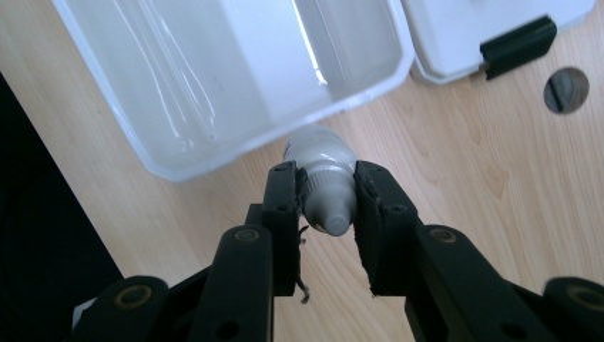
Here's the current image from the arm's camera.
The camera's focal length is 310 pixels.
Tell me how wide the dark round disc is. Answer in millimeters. 49 millimetres
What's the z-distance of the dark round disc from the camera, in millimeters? 324 millimetres
